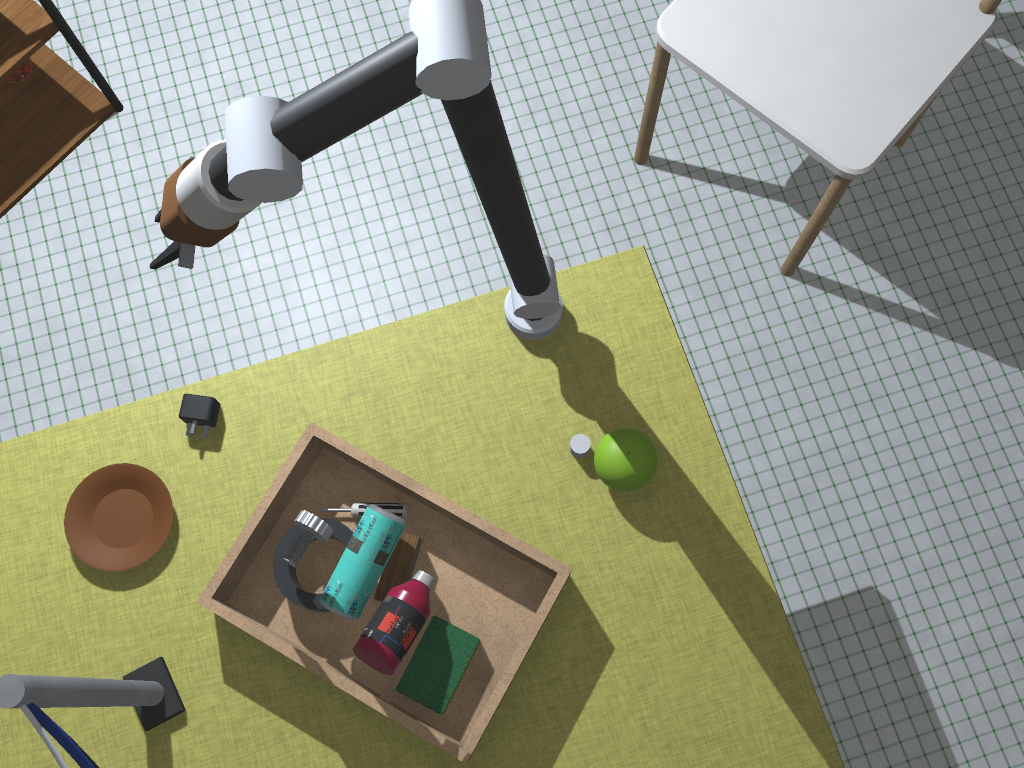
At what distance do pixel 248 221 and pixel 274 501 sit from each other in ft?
3.363

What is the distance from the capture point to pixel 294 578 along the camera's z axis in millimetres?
1397

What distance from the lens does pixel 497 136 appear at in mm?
1001

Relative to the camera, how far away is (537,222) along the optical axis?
2249mm

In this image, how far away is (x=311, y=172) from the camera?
7.501 ft

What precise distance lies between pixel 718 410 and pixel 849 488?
285 millimetres

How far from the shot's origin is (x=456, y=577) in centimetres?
141.8

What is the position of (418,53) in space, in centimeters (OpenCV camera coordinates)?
(-7.3, -25.8, 86.0)

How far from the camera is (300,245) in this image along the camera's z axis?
7.354 ft

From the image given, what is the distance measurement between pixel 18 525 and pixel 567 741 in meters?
0.766

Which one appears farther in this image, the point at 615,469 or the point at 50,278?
the point at 50,278

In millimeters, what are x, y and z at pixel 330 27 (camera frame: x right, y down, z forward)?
(-393, -771, 2381)

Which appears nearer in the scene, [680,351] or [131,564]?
[131,564]

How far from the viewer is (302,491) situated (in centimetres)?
145.1

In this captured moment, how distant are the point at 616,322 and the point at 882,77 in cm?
69.6

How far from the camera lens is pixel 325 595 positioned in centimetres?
132.2

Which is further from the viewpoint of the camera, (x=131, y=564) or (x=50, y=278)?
(x=50, y=278)
